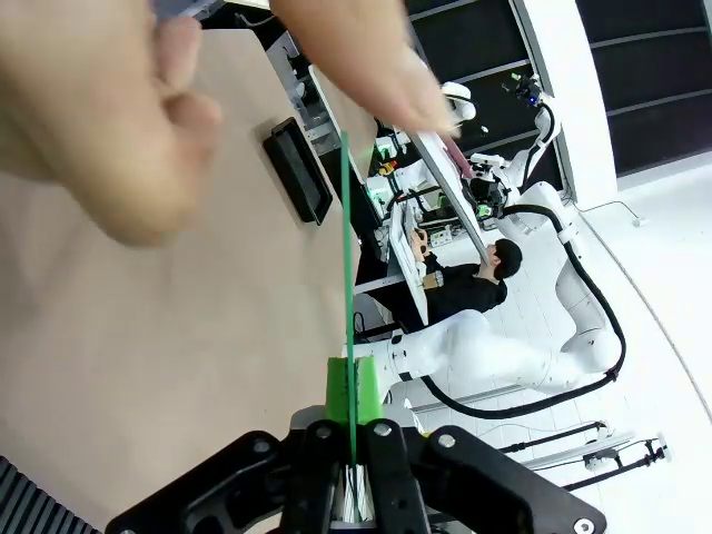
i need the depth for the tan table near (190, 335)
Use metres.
0.37
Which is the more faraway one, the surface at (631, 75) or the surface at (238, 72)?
surface at (631, 75)
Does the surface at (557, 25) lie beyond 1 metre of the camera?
yes
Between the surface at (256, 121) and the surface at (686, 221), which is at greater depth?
surface at (686, 221)
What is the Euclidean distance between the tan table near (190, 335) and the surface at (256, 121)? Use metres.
0.43
